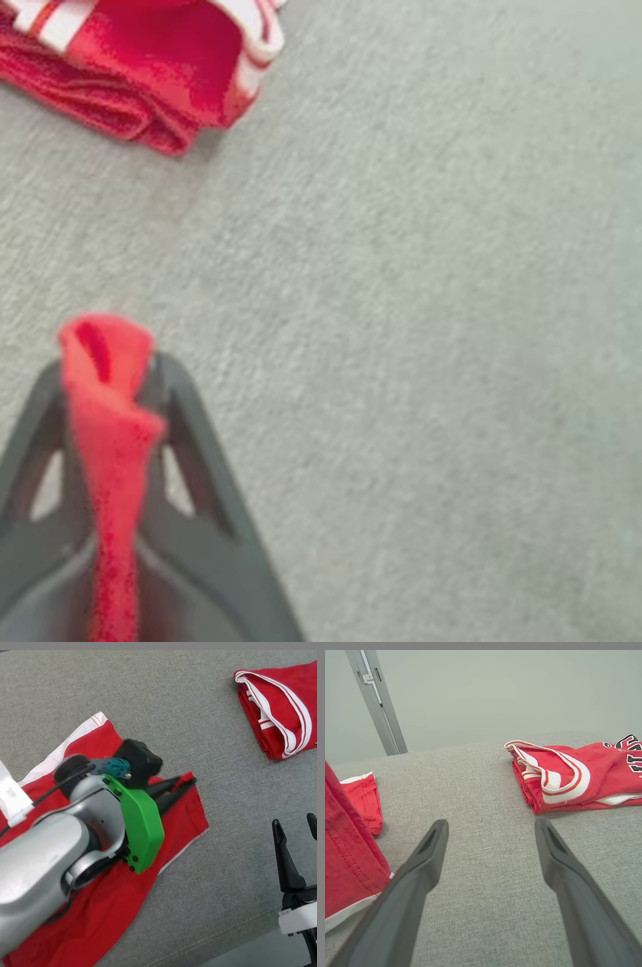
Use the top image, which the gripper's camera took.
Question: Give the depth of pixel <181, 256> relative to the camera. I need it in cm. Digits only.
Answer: 27.6

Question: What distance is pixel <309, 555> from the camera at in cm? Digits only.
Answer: 23.8

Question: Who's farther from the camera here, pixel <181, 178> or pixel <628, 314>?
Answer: pixel <628, 314>

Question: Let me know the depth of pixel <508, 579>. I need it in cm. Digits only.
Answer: 26.2

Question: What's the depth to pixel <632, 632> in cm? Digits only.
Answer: 27.5

